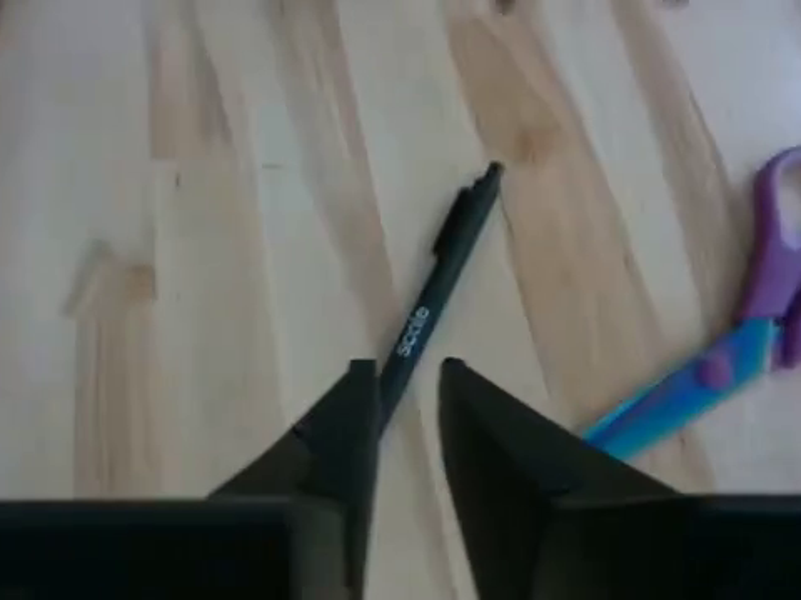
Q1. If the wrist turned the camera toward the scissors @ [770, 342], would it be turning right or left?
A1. Right

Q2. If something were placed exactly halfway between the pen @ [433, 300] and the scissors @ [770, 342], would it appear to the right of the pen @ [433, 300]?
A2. Yes

